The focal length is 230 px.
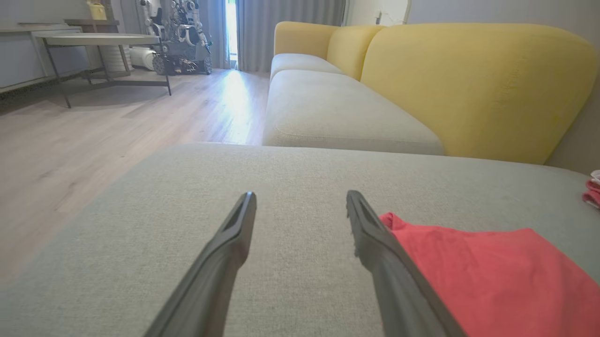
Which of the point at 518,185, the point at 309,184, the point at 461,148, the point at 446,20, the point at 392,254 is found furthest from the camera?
the point at 446,20

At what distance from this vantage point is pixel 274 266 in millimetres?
232

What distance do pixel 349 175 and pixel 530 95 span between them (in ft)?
1.96

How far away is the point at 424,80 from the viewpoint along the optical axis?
0.88 metres

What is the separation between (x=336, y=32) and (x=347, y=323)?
2.69 meters

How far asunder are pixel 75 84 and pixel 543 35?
122.39 inches

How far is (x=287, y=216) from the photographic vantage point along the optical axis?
0.29 m

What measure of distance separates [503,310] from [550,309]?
0.126ft

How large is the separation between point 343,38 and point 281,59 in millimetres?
585

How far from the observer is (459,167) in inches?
17.74

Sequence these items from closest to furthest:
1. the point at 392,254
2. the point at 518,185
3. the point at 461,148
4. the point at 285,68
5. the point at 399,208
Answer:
1. the point at 392,254
2. the point at 399,208
3. the point at 518,185
4. the point at 461,148
5. the point at 285,68

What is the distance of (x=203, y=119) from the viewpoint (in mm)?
1587

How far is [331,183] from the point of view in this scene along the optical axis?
1.182 ft

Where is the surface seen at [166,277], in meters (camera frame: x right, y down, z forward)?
(-0.127, 0.095, 0.215)

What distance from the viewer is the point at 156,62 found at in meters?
2.71

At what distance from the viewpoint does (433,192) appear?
14.04 inches

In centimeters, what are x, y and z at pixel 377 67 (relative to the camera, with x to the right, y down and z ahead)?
(44.7, -64.4, 131.2)

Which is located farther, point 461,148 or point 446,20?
point 446,20

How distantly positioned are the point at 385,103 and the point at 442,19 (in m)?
0.74

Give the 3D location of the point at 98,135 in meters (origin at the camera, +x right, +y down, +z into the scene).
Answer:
(-1.131, -0.242, 1.251)

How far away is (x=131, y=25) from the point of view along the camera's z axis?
113.19 inches

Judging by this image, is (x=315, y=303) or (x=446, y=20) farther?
(x=446, y=20)

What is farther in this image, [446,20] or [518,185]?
[446,20]
